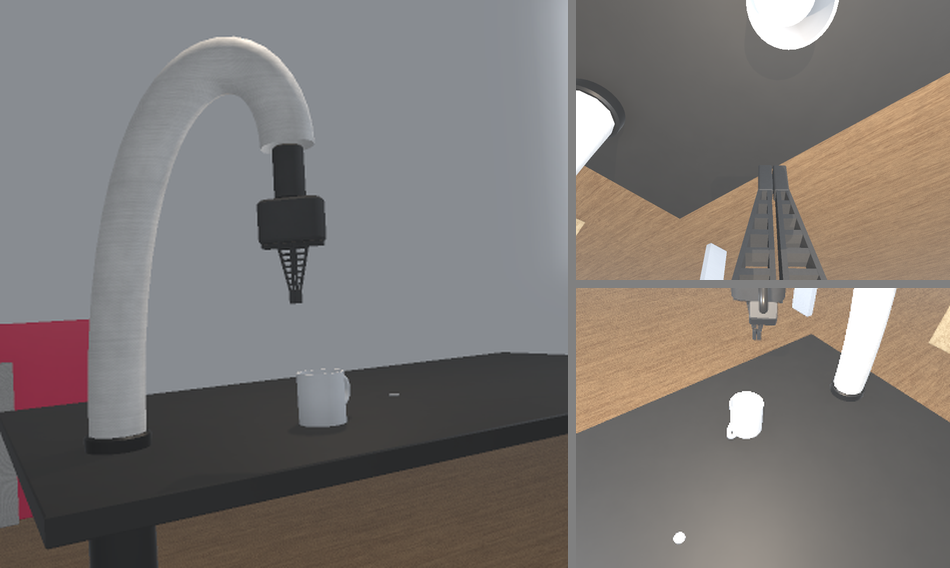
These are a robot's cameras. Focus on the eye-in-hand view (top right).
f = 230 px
distance camera pixel (583,180)
(in meters) Roughly is fine.
=> I'd say 1.7 metres.
Please report the distance between the lens and pixel (937,202). (in meters) Roughly is fine.
=> The camera is 1.9 metres from pixel (937,202).
Estimate how far from the lens pixel (838,179) is. (in meters) Roughly is fine.
=> Maybe 1.7 metres.
